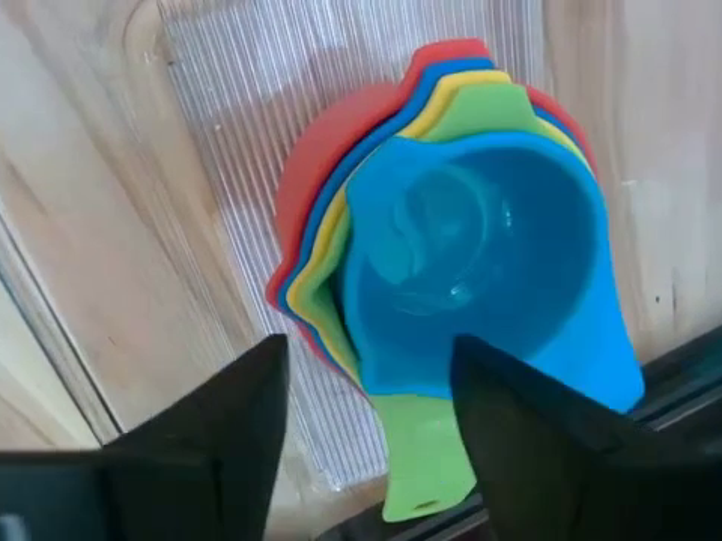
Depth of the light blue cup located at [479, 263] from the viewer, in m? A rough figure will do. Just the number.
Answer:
0.14
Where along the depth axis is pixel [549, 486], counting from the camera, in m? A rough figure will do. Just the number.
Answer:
0.07
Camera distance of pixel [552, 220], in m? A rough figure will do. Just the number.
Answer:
0.13
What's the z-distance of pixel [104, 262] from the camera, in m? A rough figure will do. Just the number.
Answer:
0.16
